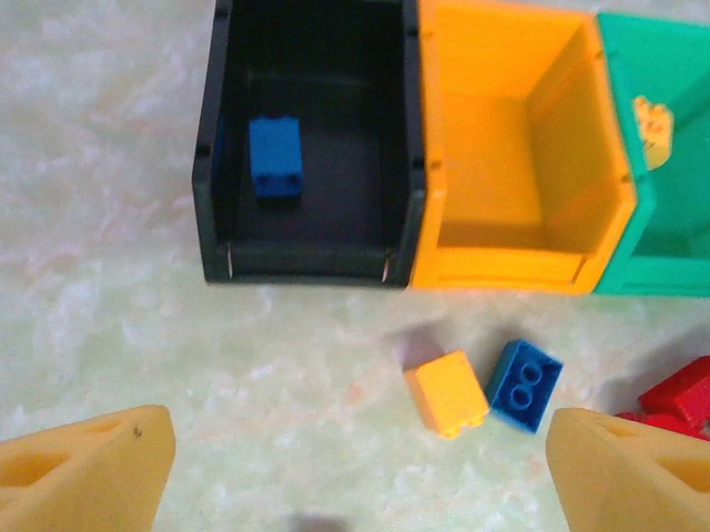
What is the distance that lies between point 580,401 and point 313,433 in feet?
0.584

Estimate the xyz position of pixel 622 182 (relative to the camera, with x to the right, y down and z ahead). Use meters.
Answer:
(0.155, -0.048, 0.249)

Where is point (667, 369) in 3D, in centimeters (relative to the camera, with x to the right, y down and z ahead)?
(21.9, 7.3, 30.3)

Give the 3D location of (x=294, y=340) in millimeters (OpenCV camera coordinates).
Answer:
(-38, 48, 277)

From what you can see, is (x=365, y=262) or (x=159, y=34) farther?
(x=159, y=34)

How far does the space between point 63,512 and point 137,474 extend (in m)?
0.019

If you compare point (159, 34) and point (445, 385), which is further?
point (159, 34)

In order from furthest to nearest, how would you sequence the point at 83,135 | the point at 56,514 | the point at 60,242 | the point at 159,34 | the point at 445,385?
1. the point at 159,34
2. the point at 83,135
3. the point at 60,242
4. the point at 445,385
5. the point at 56,514

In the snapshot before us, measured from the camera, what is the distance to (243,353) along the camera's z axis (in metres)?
0.270

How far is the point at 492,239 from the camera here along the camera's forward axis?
12.22 inches

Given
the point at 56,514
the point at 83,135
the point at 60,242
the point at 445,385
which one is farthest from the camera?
the point at 83,135

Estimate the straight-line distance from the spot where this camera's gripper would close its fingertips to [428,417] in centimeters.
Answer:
17.7

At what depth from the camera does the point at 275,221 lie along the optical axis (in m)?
0.295

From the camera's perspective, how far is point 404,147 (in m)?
0.244

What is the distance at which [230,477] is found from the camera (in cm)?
25.0

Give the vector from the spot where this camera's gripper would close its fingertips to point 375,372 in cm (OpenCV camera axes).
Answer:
(1.2, 3.8, 18.2)

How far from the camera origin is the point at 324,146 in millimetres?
316

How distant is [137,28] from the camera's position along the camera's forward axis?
0.329 m

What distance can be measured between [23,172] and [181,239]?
0.375ft

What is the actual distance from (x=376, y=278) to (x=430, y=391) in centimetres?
7.2

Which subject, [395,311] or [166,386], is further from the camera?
[395,311]

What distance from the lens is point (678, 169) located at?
34.5 cm

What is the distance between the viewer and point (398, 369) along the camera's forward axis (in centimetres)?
27.9

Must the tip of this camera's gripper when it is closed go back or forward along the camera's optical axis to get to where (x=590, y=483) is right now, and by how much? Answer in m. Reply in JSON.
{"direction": "back", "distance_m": 0.018}

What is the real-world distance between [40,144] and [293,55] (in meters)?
0.183

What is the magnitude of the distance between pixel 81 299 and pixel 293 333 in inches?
5.20

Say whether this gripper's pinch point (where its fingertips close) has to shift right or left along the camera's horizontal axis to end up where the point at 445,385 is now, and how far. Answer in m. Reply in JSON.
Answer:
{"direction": "right", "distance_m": 0.051}
